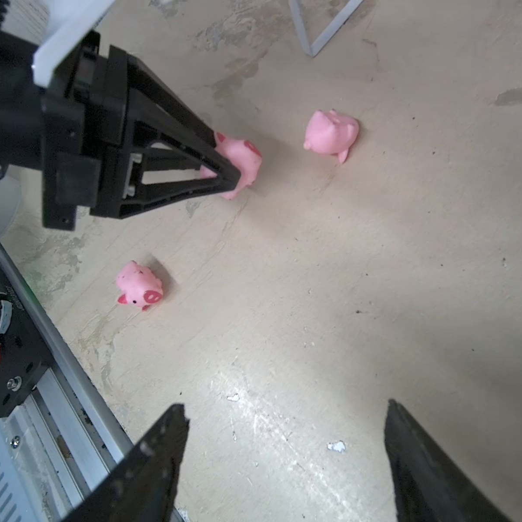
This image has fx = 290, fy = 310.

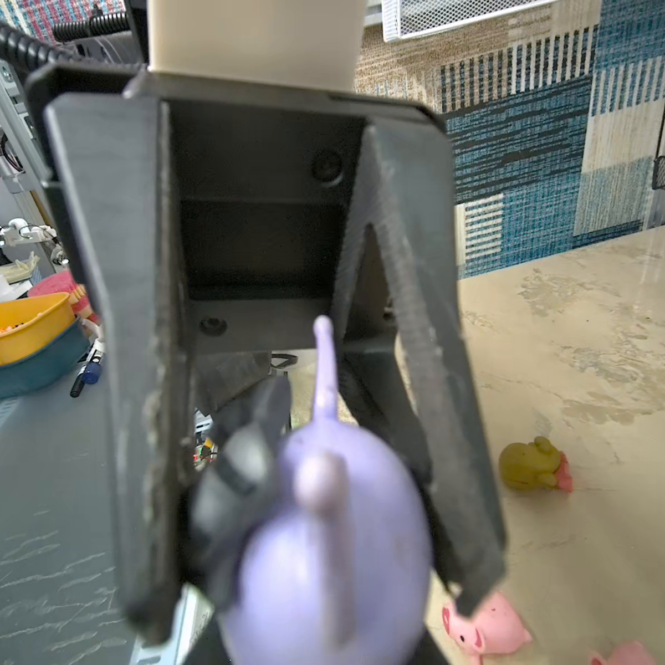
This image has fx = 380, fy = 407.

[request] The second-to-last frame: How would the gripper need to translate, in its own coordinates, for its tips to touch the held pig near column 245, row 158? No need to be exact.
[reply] 25 mm left, 52 mm up, 153 mm forward.
